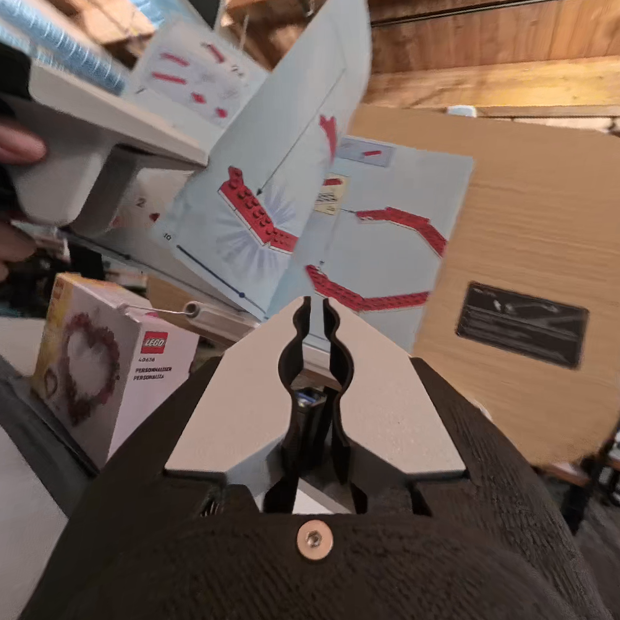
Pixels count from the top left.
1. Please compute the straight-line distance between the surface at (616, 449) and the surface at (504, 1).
295.5 cm
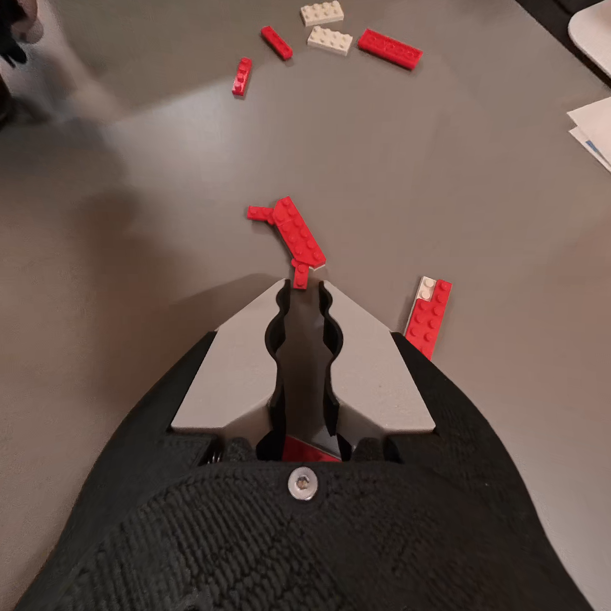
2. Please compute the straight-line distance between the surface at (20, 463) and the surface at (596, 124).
42.2 cm
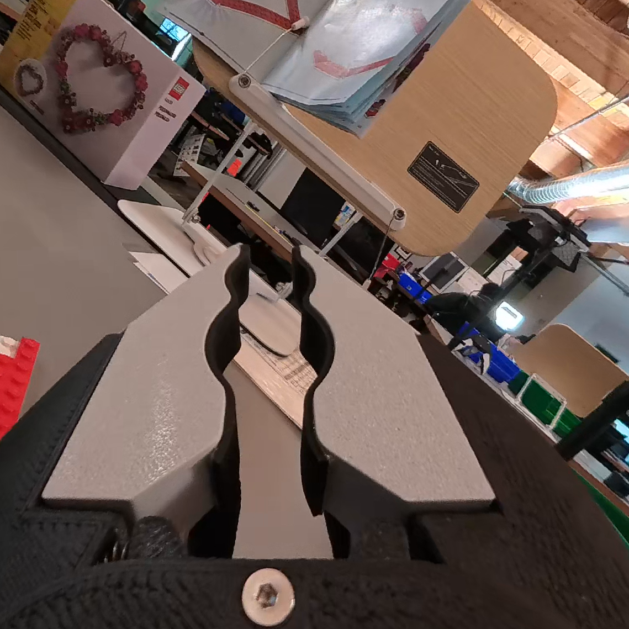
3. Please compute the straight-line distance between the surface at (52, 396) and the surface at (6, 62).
54.0 cm
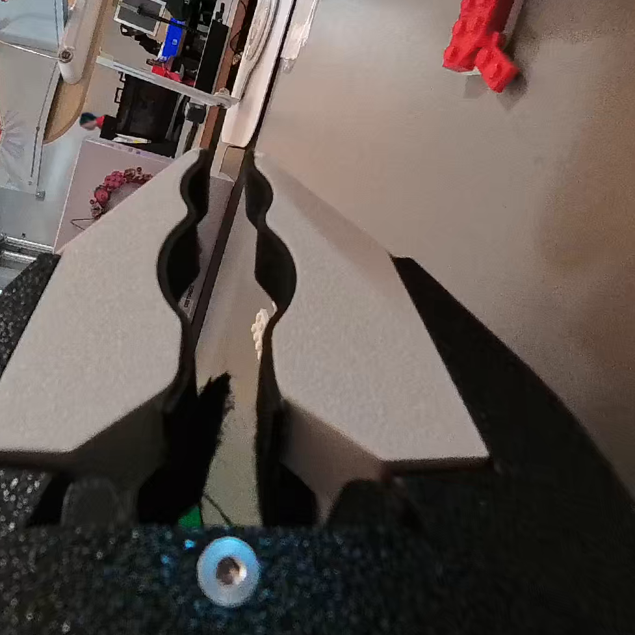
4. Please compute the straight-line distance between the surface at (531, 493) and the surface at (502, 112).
12.0 cm
